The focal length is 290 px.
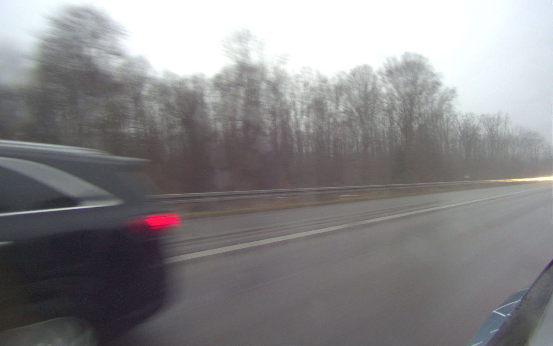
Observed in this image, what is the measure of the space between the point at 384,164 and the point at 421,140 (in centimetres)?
697

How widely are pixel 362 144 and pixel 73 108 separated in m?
48.0

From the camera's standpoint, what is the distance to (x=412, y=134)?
53872mm

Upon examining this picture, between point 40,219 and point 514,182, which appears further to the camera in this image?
point 514,182

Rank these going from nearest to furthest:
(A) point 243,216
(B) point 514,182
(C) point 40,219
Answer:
(C) point 40,219 < (A) point 243,216 < (B) point 514,182

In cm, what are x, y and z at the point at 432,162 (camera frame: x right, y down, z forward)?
(2547, -106, 4555)

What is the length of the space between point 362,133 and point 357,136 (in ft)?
4.80

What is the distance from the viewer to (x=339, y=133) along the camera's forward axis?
5467 centimetres

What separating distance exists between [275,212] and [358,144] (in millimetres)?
50041

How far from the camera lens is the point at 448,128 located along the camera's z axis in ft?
161

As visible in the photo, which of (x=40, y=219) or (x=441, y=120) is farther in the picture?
(x=441, y=120)

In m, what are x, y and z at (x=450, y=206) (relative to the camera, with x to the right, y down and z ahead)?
(7.98, 1.56, 12.82)

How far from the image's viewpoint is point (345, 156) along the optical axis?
55.1 m

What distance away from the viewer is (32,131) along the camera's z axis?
200 centimetres

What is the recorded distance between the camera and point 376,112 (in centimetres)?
5984

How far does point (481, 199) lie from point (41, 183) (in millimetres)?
19513

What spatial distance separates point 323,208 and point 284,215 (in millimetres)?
2816

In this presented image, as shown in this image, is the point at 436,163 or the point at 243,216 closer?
the point at 243,216

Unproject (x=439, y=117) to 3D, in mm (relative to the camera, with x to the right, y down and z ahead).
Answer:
(31350, -9392, 53766)

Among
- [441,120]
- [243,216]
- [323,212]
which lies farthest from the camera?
[441,120]

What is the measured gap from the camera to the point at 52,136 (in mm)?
1952

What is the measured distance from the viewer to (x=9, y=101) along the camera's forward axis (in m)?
32.6

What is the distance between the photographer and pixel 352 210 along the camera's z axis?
1118 cm
